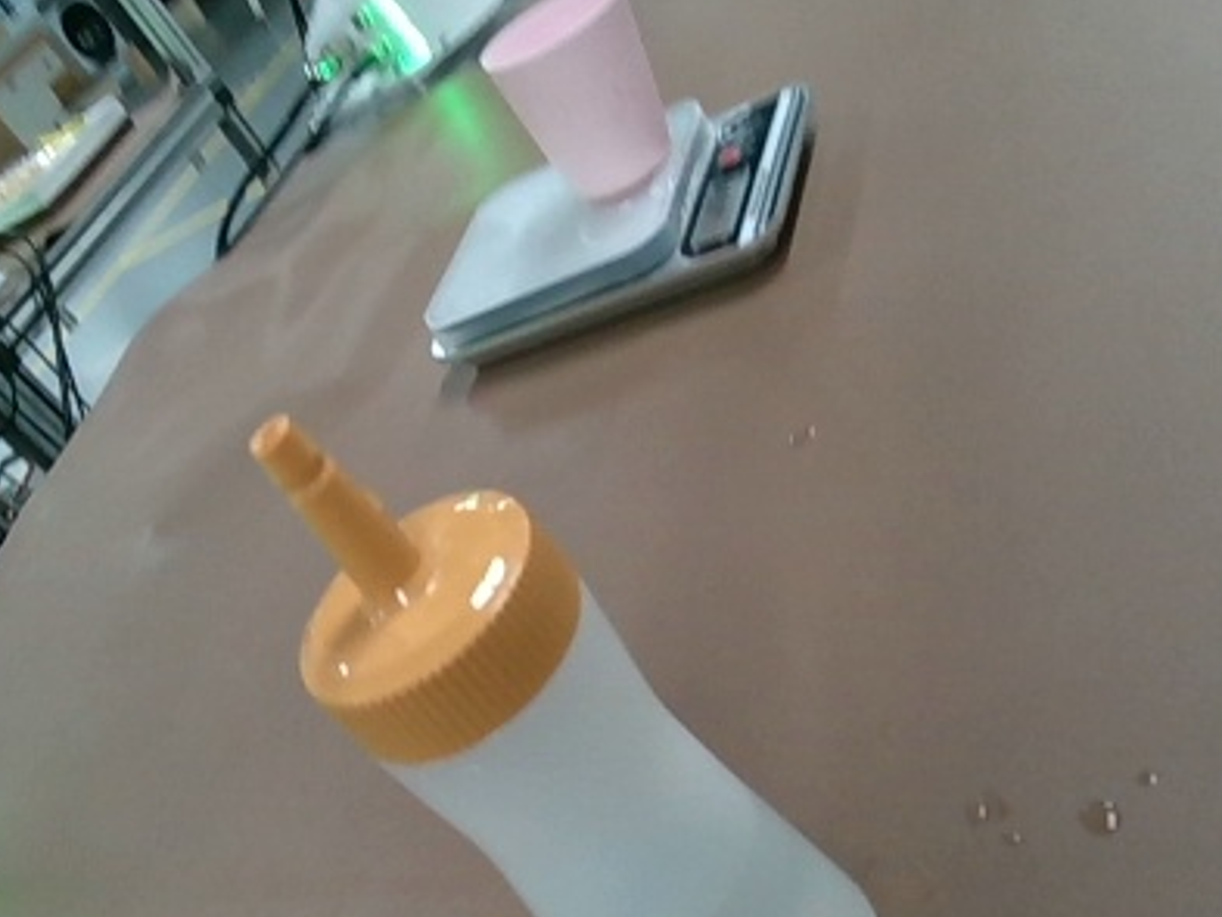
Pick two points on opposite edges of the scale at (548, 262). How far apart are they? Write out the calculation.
Real span ~ 20.2 cm
Opposite edges: (439, 284), (802, 155)
Span in the image = sqrt((802 - 439)**2 + (284 - 155)**2) = 385 px
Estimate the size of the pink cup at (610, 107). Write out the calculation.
Real span ~ 9.9 cm
Opposite edges: (539, 4), (654, 170)
Span in the image = sqrt((654 - 539)**2 + (170 - 4)**2) = 202 px
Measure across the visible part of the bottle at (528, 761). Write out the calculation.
Real span ~ 4.6 cm
Opposite edges: (457, 826), (634, 665)
Span in the image = sqrt((634 - 457)**2 + (826 - 665)**2) = 239 px
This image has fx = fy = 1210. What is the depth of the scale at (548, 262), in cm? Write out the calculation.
Distance from the camera = focal length * real span / span in the image = 1210 * 20.2 / 385 = 63.5 cm
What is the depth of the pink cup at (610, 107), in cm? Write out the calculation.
Distance from the camera = focal length * real span / span in the image = 1210 * 9.9 / 202 = 59.3 cm
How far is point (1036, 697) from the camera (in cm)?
32.7
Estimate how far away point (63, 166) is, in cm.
193.4
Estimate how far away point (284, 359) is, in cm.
83.9
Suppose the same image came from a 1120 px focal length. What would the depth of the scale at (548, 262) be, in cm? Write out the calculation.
Distance from the camera = focal length * real span / span in the image = 1120 * 20.2 / 385 = 58.8 cm
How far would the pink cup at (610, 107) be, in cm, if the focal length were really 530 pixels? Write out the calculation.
Distance from the camera = focal length * real span / span in the image = 530 * 9.9 / 202 = 26.0 cm
